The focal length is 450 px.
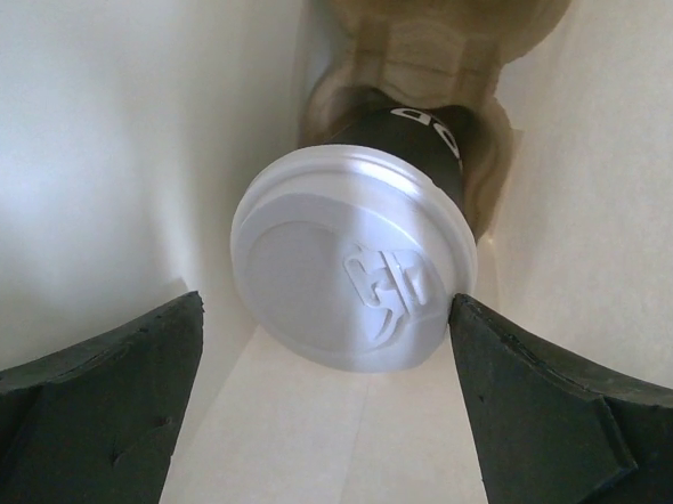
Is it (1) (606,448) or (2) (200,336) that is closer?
(1) (606,448)

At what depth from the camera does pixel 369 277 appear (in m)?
0.148

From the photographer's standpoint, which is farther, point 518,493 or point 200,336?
point 200,336

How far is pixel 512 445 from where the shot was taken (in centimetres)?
9.4

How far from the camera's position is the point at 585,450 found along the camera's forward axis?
0.216ft

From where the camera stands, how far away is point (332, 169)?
0.469 ft

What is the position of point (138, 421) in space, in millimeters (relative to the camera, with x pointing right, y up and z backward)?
(-46, -39, -104)

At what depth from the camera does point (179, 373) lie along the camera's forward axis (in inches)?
5.06

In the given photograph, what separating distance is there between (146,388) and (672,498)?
0.102m

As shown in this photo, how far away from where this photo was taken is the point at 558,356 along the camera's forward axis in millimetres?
91

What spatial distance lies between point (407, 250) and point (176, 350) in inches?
2.90

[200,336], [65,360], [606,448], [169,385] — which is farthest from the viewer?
[200,336]

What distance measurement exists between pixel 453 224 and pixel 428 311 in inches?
1.17

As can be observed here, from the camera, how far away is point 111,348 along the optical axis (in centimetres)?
9.6

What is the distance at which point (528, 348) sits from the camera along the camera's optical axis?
95mm

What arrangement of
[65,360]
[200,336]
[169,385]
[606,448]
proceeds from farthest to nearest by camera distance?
1. [200,336]
2. [169,385]
3. [65,360]
4. [606,448]

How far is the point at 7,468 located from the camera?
0.064 meters

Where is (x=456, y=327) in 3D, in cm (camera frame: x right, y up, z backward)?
(3.7, -2.3, -13.8)

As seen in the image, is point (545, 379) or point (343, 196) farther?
point (343, 196)

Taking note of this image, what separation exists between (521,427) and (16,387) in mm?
90

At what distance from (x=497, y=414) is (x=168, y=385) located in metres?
0.084

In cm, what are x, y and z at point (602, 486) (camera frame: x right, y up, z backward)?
(3.8, -3.4, -6.3)
